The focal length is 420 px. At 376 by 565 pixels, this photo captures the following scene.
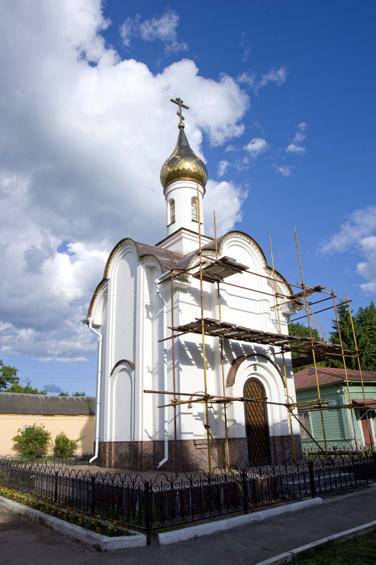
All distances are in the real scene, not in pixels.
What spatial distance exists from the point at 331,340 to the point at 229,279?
1892cm

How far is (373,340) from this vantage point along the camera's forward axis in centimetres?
2772

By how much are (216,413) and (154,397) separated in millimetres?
1745

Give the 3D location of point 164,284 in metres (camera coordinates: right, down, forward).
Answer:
(-0.65, 0.05, 11.54)

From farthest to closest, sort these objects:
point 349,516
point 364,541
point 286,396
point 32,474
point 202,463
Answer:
point 286,396 → point 202,463 → point 32,474 → point 349,516 → point 364,541

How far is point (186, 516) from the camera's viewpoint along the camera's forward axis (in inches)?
255

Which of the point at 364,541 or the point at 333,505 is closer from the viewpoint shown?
the point at 364,541

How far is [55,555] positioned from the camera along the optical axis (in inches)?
209

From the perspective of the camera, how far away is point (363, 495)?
8.40m

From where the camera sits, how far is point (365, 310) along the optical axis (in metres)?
30.5

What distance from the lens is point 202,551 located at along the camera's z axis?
516cm

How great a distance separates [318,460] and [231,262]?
20.8 feet

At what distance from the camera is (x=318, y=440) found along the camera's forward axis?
1850 centimetres

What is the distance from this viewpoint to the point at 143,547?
5.42 metres

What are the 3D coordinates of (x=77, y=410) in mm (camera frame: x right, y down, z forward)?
(-6978, 8105, 26328)

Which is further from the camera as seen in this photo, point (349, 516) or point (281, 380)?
point (281, 380)

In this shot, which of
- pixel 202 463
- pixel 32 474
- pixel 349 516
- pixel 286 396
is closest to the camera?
pixel 349 516

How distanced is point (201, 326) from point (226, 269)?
6.42 ft

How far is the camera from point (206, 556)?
500 centimetres

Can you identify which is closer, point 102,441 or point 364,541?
point 364,541

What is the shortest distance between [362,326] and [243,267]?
818 inches

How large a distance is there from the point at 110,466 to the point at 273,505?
20.4 feet

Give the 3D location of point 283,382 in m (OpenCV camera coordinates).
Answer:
(2.89, 3.03, 12.59)
